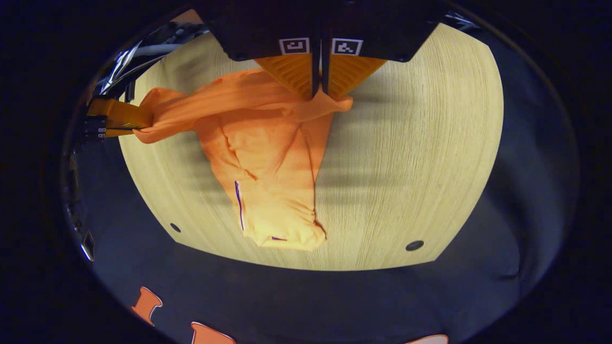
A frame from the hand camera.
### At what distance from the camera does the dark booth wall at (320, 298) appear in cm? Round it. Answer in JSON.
{"estimate_cm": 37}

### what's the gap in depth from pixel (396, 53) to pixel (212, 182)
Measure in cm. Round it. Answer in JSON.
{"estimate_cm": 28}

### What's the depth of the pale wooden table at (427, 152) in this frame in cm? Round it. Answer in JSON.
{"estimate_cm": 24}

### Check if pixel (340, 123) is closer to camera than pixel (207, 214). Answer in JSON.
{"estimate": true}

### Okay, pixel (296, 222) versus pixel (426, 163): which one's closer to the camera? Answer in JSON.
{"estimate": "pixel (426, 163)"}

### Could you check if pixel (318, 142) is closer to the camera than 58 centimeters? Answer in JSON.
{"estimate": true}

